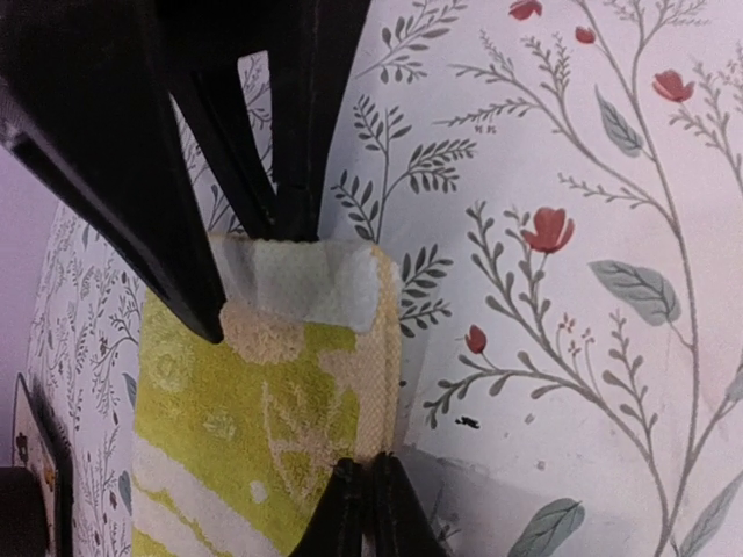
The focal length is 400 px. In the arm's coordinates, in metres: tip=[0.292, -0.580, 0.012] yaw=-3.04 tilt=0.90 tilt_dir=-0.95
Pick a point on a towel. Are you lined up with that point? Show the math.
Towel: at (246, 420)
Spot straight below the gripper: (369, 472)
Gap right in the image ≈ -0.042 m
Gap up in the image ≈ 0.011 m
Image right, in the arm's axes = (cos(yaw), sin(yaw)) = (cos(-3.04), sin(-3.04)) = (-0.995, -0.101)
Image up, in the arm's axes = (-sin(yaw), cos(yaw)) = (0.101, -0.995)
Move = gap right × image right + gap up × image up = -0.042 × (-0.995, -0.101) + 0.011 × (0.101, -0.995) = (0.043, -0.007) m
Goal = tip + move = (0.292, -0.580) + (0.043, -0.007) = (0.335, -0.587) m
Length of the move = √(0.043² + (-0.007)²) = 0.044 m
Lined up (within 0.02 m)? 0.044 ≥ 0.02, so no
